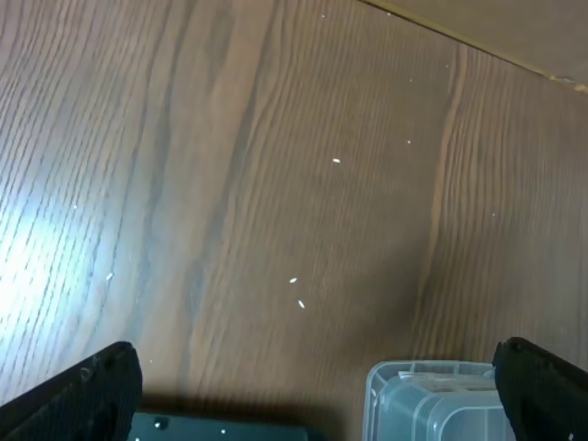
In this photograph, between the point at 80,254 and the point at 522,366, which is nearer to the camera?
the point at 522,366

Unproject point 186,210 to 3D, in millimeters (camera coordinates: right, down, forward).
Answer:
(-85, -8, 322)

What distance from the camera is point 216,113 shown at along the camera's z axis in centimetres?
33.6

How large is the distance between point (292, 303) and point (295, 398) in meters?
0.078

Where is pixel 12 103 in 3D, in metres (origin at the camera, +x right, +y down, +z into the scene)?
(-0.206, -0.086, 0.301)

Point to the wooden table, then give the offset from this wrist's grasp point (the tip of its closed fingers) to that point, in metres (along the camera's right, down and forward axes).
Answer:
(301,294), offset (0.003, 0.028, 0.241)

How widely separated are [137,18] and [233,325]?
260 millimetres

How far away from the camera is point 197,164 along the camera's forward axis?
12.90 inches

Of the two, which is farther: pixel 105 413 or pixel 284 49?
pixel 284 49

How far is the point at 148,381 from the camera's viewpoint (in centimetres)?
30.2

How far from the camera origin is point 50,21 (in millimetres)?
314

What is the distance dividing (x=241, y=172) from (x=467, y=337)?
25.9 cm

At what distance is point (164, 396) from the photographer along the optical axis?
0.996 feet

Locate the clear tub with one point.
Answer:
(435, 398)

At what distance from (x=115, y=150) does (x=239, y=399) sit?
21.8 centimetres

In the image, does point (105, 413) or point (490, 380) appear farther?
point (490, 380)

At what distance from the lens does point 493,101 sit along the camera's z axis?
40.3cm

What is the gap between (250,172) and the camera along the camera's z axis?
33.7 centimetres

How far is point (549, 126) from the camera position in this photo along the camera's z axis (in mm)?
418
